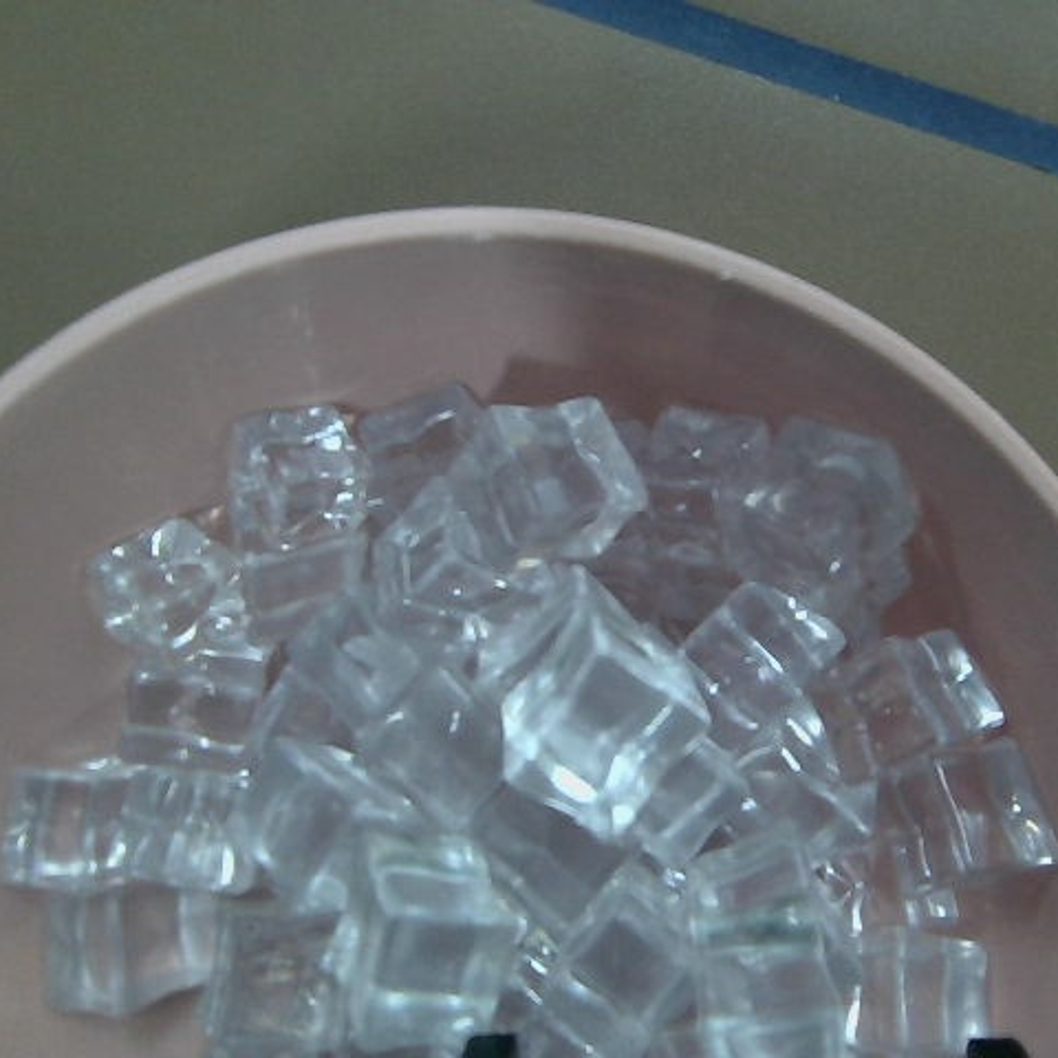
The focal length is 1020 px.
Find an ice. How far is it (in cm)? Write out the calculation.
Position in the image: (133, 946)
Edges: (47, 949), (212, 949)
Apparent size = 212 - 47 = 165 px
Physical size ~ 2.8 cm
Depth = focal length * physical size / apparent size = 1020 * 2.8 / 165 = 17.3 cm
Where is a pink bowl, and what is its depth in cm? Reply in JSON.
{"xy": [521, 303], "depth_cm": 15.1}
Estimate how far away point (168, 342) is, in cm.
13.9
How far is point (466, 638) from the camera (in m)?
0.179
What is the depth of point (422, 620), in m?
0.180
